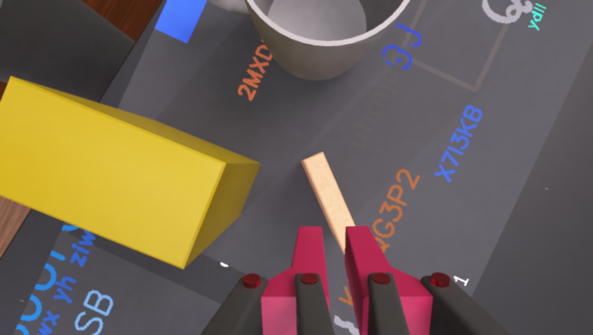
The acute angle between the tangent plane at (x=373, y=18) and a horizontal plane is 84 degrees.
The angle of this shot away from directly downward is 1 degree.
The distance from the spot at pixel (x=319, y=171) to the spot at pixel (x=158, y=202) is 70 millimeters.
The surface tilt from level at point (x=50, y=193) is 0 degrees.
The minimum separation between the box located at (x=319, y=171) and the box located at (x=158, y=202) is 25 millimeters.
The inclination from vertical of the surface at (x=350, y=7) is 90 degrees.
